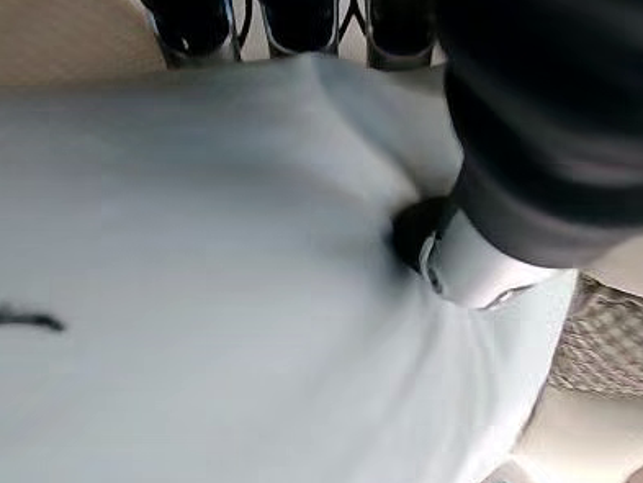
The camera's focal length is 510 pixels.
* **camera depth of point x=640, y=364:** 904 mm
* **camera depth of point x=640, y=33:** 65 mm
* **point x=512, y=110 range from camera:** 84 mm
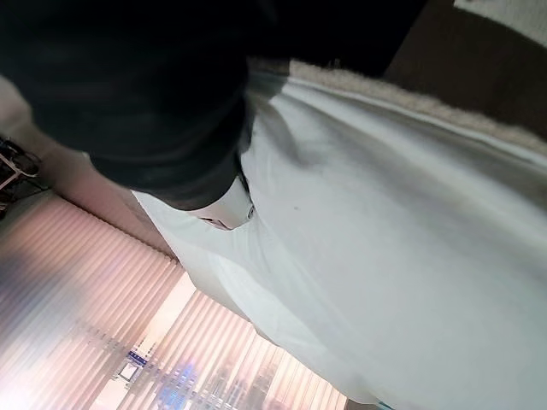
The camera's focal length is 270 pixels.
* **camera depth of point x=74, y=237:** 1746 mm
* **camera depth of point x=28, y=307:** 1529 mm
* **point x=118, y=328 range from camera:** 1565 mm
